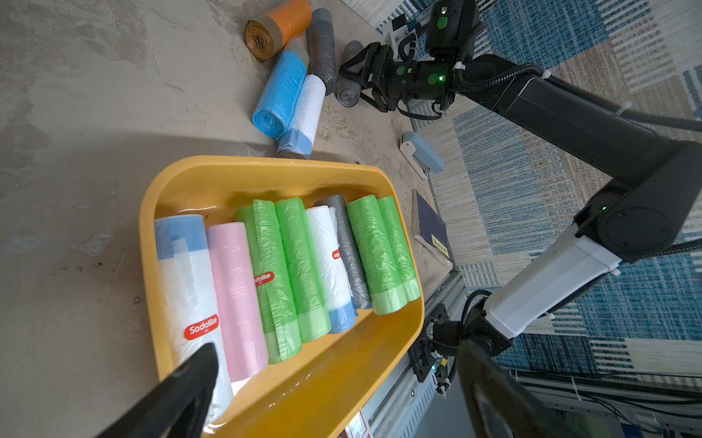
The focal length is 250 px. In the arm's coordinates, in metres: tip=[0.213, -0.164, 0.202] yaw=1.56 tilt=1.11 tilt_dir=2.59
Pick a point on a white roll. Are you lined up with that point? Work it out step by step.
White roll: pixel (191, 311)
Where the gripper would land if it went straight down: (184, 338)
Offset right in the image ≈ -0.013 m (measured parallel to the ground, though from here the point appears right of the landing spot)
Offset up in the image ≈ 0.019 m
Image right, in the arm's axes = (cos(yaw), sin(yaw)) = (cos(1.56), sin(1.56)) = (0.011, 1.000)
Image up, in the arm's axes = (-sin(yaw), cos(yaw)) = (-1.000, 0.011)
Move = offset right × image right + offset up × image up = -0.013 × (0.011, 1.000) + 0.019 × (-1.000, 0.011) = (-0.019, -0.013) m
Goal = tip + move = (0.213, -0.164) + (-0.019, -0.013) = (0.194, -0.177) m
Distance to move = √((-0.019)² + (-0.013)²) = 0.023 m
Lined up (within 0.02 m)? 0.023 ≥ 0.02, so no
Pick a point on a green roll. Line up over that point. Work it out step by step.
Green roll: pixel (313, 314)
Where the gripper would land if it went straight down: (184, 338)
Offset right in the image ≈ 0.109 m
Offset up in the image ≈ 0.020 m
Image right, in the arm's axes = (cos(yaw), sin(yaw)) = (cos(1.56), sin(1.56)) = (0.011, 1.000)
Image up, in the arm's axes = (-sin(yaw), cos(yaw)) = (-1.000, 0.011)
Move = offset right × image right + offset up × image up = 0.109 × (0.011, 1.000) + 0.020 × (-1.000, 0.011) = (-0.019, 0.109) m
Goal = tip + move = (0.213, -0.164) + (-0.019, 0.109) = (0.194, -0.055) m
Distance to move = √((-0.019)² + 0.109²) = 0.111 m
Lined up before moving (within 0.02 m)? 0.111 ≥ 0.02, so no
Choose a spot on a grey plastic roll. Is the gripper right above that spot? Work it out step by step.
Grey plastic roll: pixel (347, 242)
Where the gripper would land if it went straight down: (184, 338)
Offset right in the image ≈ 0.164 m
Offset up in the image ≈ 0.108 m
Image right, in the arm's axes = (cos(yaw), sin(yaw)) = (cos(1.56), sin(1.56)) = (0.011, 1.000)
Image up, in the arm's axes = (-sin(yaw), cos(yaw)) = (-1.000, 0.011)
Move = offset right × image right + offset up × image up = 0.164 × (0.011, 1.000) + 0.108 × (-1.000, 0.011) = (-0.106, 0.165) m
Goal = tip + move = (0.213, -0.164) + (-0.106, 0.165) = (0.107, 0.001) m
Distance to move = √((-0.106)² + 0.165²) = 0.196 m
Lined up (within 0.02 m)? 0.196 ≥ 0.02, so no
